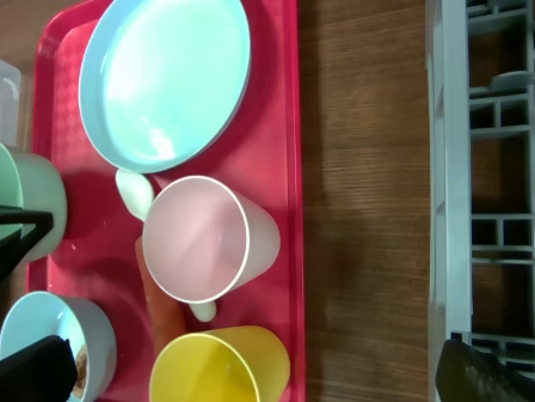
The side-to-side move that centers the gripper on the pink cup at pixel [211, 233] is 3.2 cm to the left.
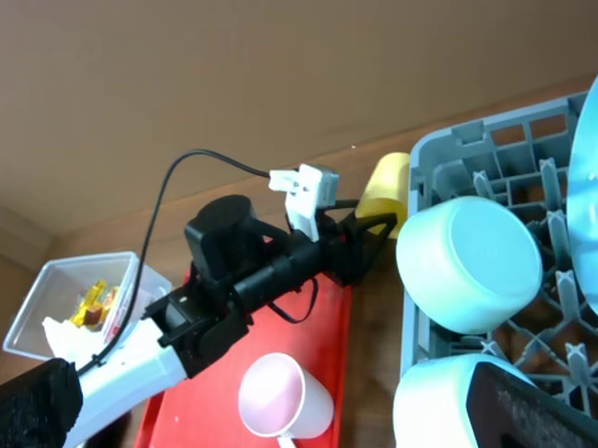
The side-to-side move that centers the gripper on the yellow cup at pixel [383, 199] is 12.6 cm to the right.
